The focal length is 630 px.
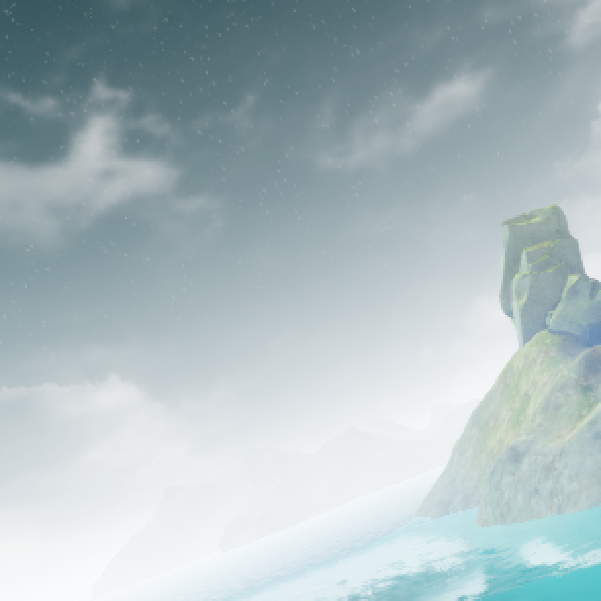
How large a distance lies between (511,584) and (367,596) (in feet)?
92.6

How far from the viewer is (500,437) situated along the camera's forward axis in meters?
59.7

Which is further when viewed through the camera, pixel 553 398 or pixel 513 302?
pixel 513 302

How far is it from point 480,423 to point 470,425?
2.03m

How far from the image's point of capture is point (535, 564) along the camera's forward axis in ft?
112

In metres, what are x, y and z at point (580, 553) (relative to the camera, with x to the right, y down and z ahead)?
(13.46, 12.18, 31.24)

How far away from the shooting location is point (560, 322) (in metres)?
62.5

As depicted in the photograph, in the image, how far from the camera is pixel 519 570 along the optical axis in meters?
35.7

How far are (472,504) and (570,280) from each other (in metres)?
24.5

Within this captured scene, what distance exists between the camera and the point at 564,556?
104 ft

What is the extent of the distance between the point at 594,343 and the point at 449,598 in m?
28.9

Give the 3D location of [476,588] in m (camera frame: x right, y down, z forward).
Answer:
(10.67, 17.54, 39.26)

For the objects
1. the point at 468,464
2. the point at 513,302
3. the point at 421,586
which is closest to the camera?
the point at 421,586

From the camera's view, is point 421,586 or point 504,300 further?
point 504,300

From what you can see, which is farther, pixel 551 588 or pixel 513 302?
pixel 513 302

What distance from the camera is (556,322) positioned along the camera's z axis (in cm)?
6289

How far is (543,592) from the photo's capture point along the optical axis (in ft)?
101

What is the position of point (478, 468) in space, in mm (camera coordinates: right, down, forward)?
(16978, 16138, 61445)

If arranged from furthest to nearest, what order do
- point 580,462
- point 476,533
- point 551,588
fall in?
point 476,533 → point 580,462 → point 551,588

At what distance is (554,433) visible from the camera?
138 feet

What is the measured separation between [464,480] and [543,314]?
18.9 metres

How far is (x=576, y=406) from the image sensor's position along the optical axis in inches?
1697

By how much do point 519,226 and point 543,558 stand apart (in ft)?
147
